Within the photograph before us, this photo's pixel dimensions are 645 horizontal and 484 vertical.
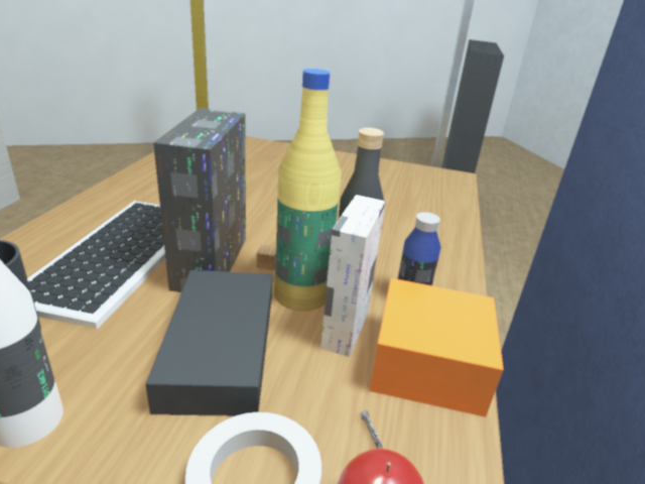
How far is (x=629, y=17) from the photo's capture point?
2.842ft

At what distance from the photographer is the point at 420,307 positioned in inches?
21.48

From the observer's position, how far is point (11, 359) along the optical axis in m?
0.40

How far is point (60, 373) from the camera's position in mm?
519

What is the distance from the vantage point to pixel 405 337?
0.50 meters

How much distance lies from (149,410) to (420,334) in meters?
0.28

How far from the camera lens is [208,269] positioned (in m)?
0.63

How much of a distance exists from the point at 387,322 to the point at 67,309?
1.264ft

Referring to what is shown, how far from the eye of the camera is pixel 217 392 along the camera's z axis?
46.6cm

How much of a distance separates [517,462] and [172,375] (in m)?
0.88

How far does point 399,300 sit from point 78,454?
0.35 metres

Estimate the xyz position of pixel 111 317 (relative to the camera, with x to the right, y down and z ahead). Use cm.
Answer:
(-26.1, 9.3, 60.2)

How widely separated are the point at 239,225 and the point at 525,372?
0.78 meters

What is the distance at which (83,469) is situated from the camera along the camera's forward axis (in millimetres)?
427

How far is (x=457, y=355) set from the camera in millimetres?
479

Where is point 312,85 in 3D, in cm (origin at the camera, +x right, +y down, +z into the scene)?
(-1.0, -16.9, 51.2)

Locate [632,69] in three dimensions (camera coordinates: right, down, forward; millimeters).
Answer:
(542, -302, 808)

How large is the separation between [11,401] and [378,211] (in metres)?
0.39
